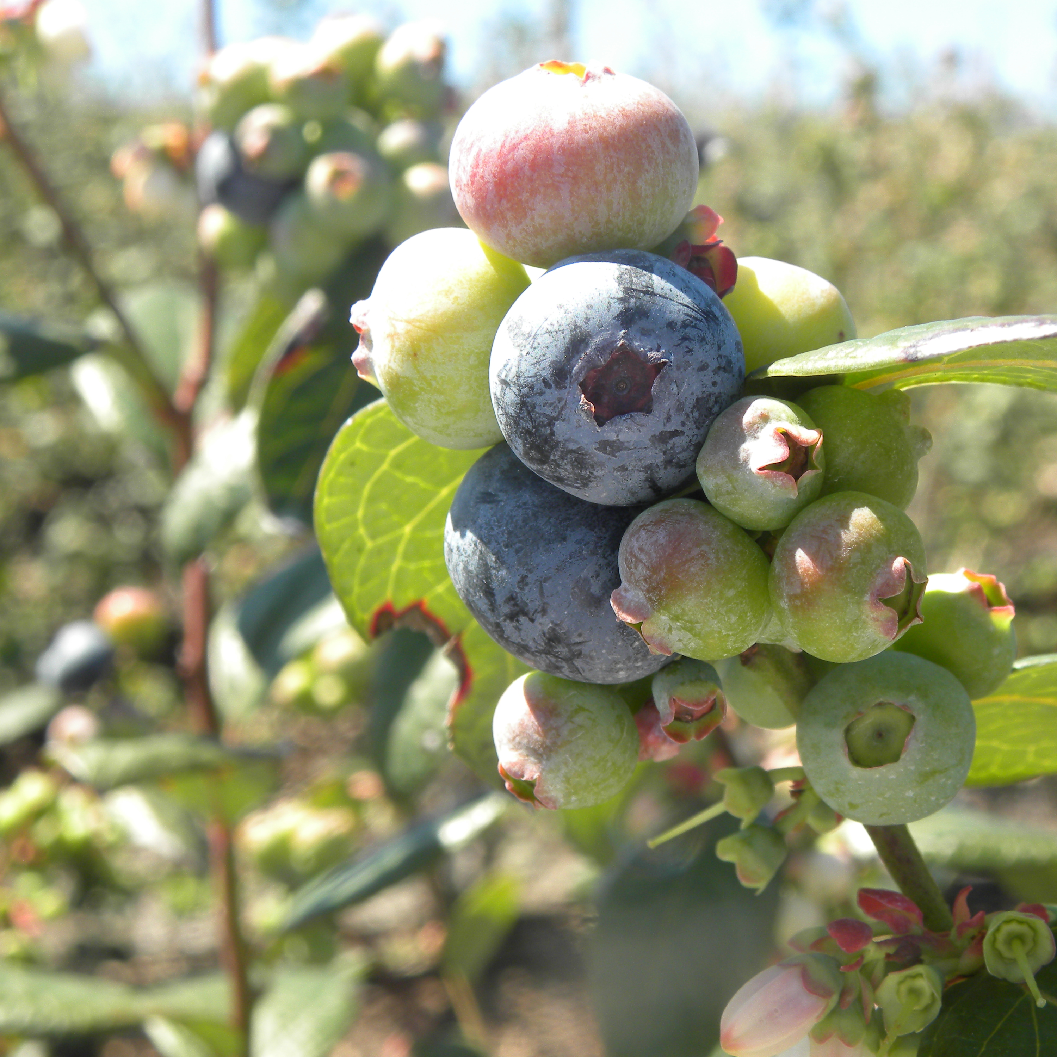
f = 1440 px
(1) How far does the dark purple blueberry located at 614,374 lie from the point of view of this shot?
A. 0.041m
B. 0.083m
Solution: B
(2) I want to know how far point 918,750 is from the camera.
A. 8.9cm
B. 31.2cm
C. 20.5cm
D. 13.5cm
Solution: A
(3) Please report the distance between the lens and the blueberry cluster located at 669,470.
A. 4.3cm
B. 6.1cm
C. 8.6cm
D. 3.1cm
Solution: C
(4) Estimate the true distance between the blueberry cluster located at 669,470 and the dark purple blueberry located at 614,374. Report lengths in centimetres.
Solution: 0.7cm.
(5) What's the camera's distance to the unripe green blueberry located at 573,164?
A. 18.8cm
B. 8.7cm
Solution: B
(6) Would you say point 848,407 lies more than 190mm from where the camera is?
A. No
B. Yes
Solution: A
